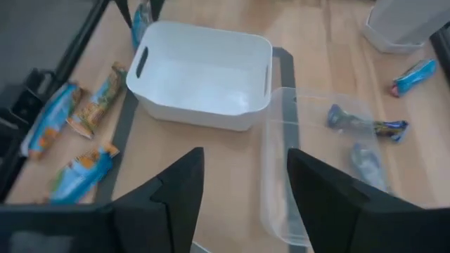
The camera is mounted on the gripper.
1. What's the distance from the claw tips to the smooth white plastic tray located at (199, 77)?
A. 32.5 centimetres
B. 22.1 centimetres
A
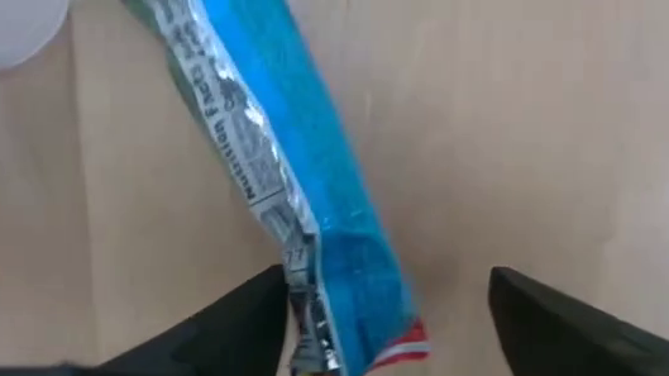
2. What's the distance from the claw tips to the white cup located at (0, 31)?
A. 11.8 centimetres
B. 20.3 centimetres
A
